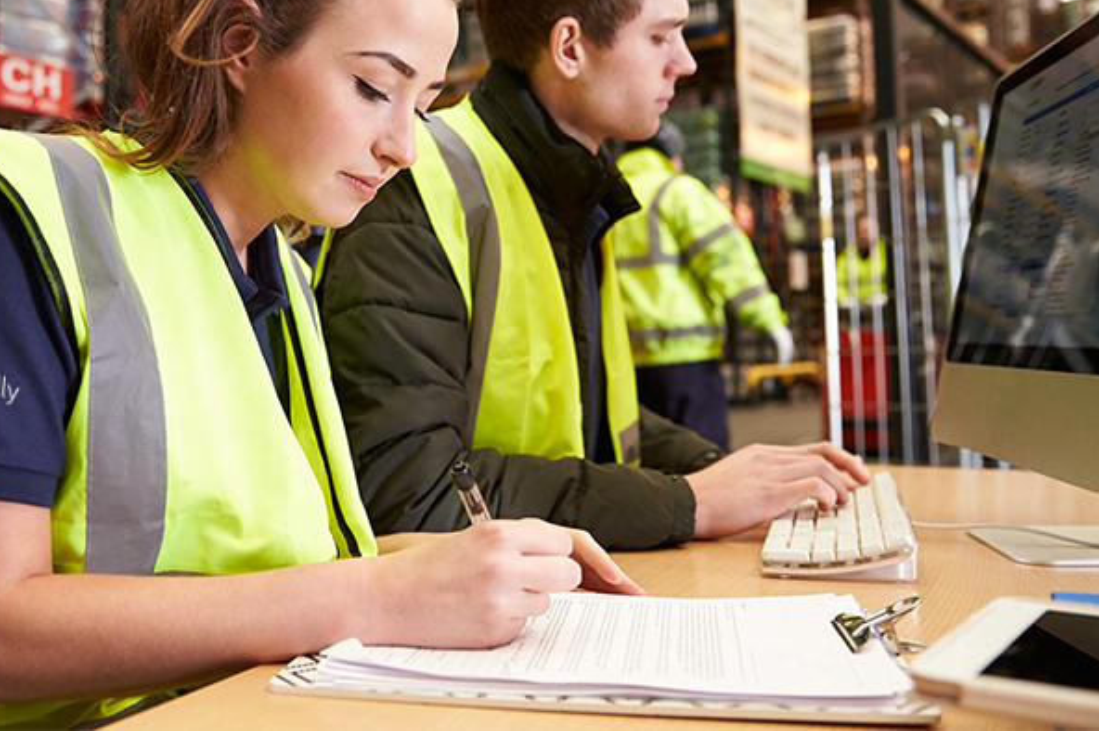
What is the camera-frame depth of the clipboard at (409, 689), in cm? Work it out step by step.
Edge pixels: (272, 677), (938, 719)
Actual span parallel to the image plane ≈ 37.0 cm
Span in the image = √((938 − 272)² + (719 − 677)²) = 667 px
Focal length ≈ 1080 px
Depth = focal length × actual span ÷ span in the image = 1080 × 37.0 ÷ 667 = 59.9 cm
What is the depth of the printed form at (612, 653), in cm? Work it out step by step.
Edge pixels: (318, 653), (891, 657)
Actual span parallel to the image plane ≈ 35.6 cm
Span in the image = √((891 − 318)² + (657 − 653)²) = 573 px
Depth = focal length × actual span ÷ span in the image = 1080 × 35.6 ÷ 573 = 67.1 cm
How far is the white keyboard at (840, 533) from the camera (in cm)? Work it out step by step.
Edge pixels: (761, 546), (917, 545)
Actual span parallel to the image plane ≈ 15.1 cm
Span in the image = √((917 − 761)² + (546 − 545)²) = 156 px
Depth = focal length × actual span ÷ span in the image = 1080 × 15.1 ÷ 156 = 104.5 cm
